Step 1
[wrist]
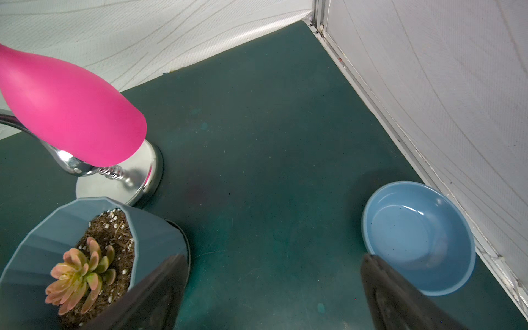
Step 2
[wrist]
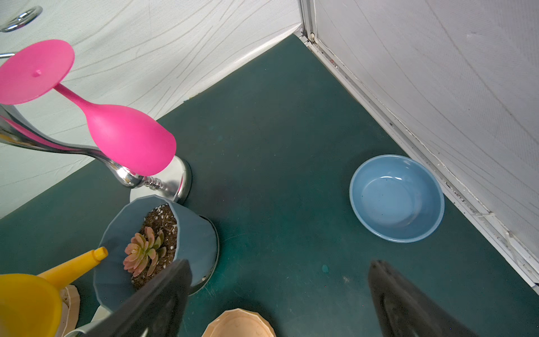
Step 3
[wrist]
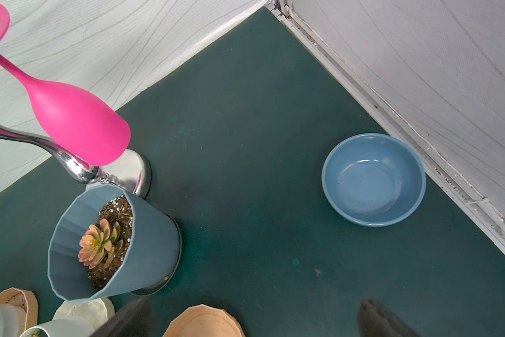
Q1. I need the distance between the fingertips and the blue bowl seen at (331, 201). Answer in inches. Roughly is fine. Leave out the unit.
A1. 9

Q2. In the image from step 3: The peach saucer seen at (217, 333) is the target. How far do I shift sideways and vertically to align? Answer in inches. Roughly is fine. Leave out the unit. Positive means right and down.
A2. -2, 9

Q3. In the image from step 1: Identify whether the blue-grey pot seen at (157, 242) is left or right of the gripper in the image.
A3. left

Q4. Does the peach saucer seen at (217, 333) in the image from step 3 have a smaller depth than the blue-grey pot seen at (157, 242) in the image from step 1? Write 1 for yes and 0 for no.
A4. 0

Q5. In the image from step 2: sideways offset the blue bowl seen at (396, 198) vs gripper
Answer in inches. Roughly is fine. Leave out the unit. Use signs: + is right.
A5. 8

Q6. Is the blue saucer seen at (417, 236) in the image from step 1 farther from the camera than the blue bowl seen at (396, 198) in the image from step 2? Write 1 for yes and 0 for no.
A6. 0

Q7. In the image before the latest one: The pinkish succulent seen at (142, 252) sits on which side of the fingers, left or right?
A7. left

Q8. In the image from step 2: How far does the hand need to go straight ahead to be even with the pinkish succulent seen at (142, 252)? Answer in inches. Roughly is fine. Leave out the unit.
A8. 5

